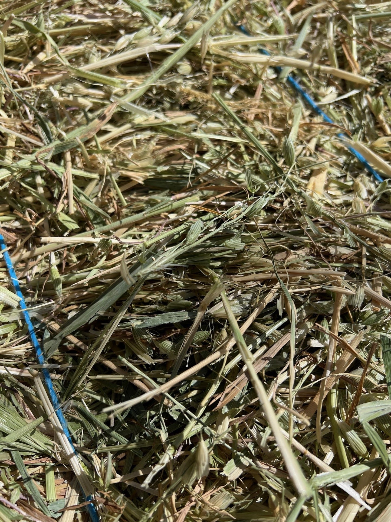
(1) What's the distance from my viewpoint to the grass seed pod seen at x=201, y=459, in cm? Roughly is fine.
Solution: That's 30 cm.
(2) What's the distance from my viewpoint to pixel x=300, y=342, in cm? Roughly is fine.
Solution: That's 35 cm.
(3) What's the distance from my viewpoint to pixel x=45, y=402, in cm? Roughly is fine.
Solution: That's 35 cm.
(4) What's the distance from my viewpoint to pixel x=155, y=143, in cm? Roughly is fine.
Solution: That's 40 cm.
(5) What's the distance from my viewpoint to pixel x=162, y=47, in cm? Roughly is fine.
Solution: That's 41 cm.
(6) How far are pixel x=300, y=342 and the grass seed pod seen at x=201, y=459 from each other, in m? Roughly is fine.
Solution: Somewhere around 0.10 m.
